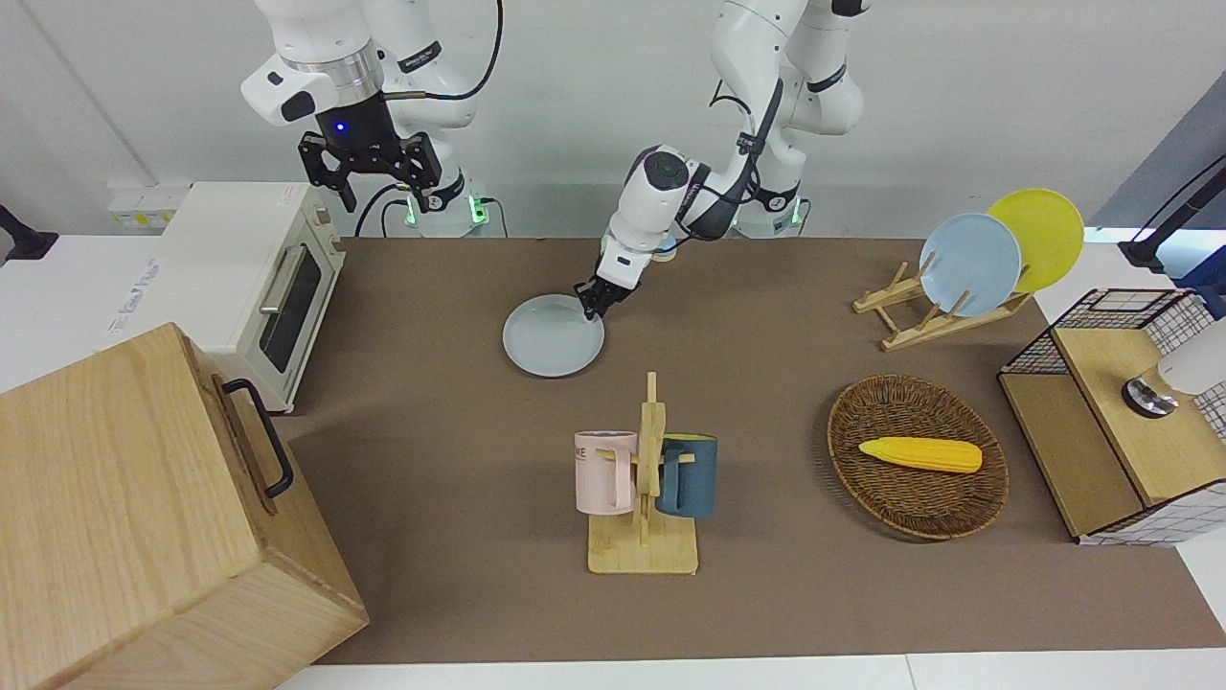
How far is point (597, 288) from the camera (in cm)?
101.8
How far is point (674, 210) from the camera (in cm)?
86.9
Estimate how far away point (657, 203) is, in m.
0.843
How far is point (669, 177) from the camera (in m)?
0.838
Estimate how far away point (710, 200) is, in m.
0.912
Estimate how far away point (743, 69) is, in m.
0.844
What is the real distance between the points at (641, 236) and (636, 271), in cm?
5.7
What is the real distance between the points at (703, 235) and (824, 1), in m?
0.386
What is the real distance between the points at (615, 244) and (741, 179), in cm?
22.0
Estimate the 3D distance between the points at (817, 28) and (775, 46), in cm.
23.2
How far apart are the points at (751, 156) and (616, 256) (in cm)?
25.5
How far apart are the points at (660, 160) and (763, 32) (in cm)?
22.4
